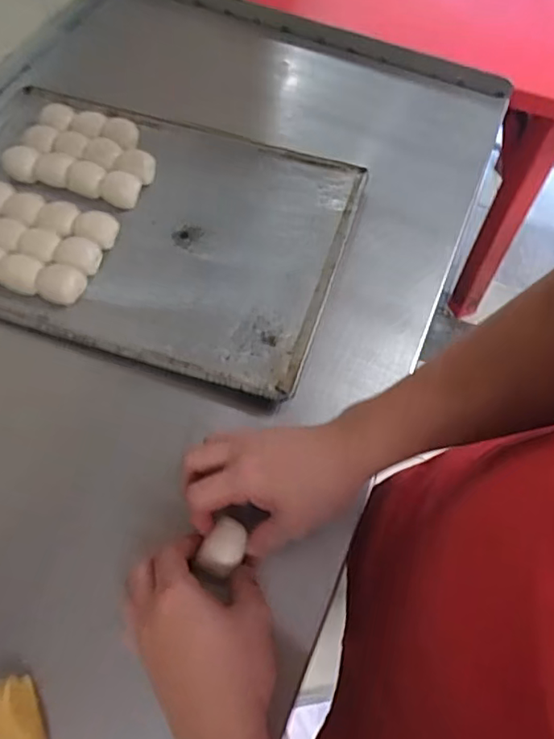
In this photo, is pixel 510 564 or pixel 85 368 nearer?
pixel 510 564

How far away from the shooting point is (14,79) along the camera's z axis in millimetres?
757

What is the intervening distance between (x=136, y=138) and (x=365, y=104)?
1.033 feet

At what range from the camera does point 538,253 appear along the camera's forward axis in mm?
1709

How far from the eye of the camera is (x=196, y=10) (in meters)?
0.864

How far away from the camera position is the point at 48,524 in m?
0.526

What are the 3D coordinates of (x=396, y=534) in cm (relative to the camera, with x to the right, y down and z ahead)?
(10.7, 14.7, 51.0)

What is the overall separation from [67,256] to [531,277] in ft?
5.009

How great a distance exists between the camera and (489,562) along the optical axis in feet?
1.007

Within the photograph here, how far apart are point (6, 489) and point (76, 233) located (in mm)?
266

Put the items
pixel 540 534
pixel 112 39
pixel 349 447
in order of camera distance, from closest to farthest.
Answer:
1. pixel 540 534
2. pixel 349 447
3. pixel 112 39

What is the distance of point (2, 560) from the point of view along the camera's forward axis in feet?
1.654

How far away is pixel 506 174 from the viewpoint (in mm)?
1296

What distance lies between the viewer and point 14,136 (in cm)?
70.9

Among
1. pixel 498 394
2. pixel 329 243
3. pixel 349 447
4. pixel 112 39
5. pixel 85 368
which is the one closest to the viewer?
pixel 498 394

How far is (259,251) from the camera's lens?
627 millimetres

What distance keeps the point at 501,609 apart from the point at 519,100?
107.6 cm

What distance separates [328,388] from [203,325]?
140 millimetres

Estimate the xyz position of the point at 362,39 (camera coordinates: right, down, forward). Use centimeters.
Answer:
(12.2, -47.1, 80.3)

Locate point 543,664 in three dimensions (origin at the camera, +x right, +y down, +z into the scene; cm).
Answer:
(10.1, 11.2, 22.0)

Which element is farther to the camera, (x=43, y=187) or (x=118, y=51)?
(x=118, y=51)

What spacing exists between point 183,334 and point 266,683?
0.319 m

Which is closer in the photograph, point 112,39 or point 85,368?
point 85,368
